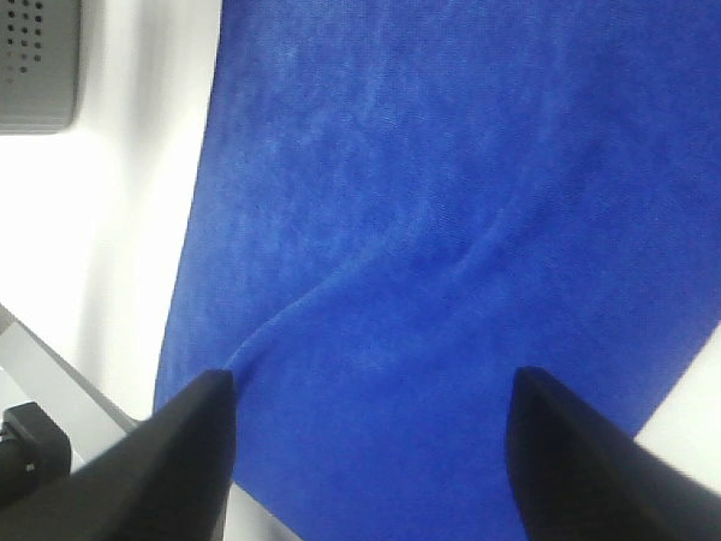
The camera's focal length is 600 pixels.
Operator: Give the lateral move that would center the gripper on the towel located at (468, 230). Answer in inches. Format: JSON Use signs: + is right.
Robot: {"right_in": 2.1}
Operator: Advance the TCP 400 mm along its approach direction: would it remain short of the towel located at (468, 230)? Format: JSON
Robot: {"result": false}
